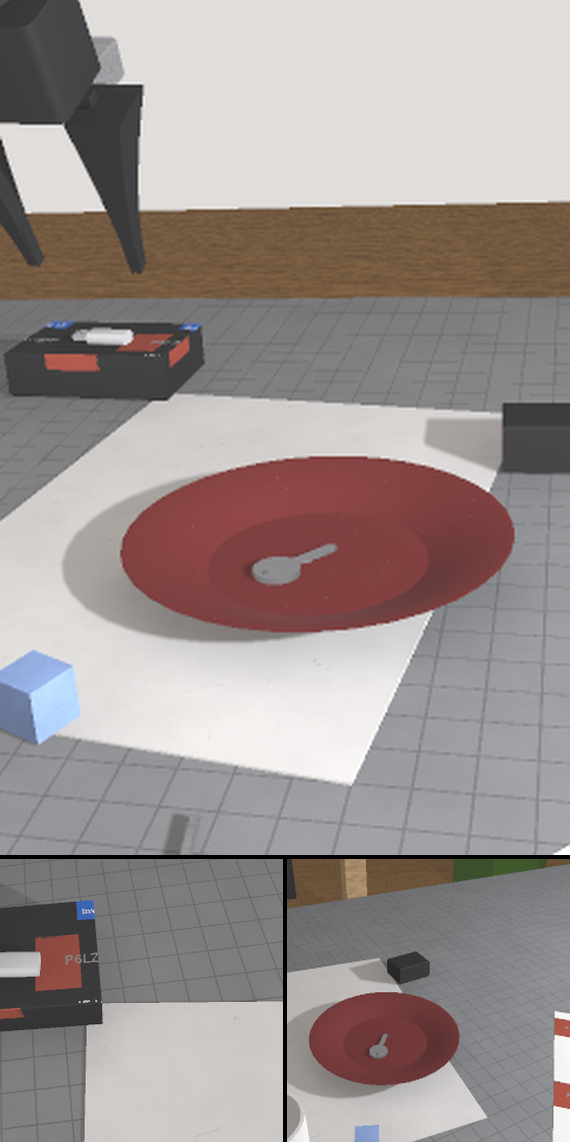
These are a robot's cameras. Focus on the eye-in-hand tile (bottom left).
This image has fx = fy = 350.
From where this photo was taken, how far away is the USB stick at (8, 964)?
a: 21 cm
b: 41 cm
a

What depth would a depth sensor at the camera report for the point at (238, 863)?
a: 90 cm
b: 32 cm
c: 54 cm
b

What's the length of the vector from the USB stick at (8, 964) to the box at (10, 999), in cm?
2 cm

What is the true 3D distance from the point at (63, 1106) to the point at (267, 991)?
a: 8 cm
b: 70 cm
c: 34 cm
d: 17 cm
d

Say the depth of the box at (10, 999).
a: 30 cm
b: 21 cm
b

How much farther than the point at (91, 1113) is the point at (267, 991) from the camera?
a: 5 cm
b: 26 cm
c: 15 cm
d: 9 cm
a

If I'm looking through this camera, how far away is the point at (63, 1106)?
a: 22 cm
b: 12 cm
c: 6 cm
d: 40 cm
a

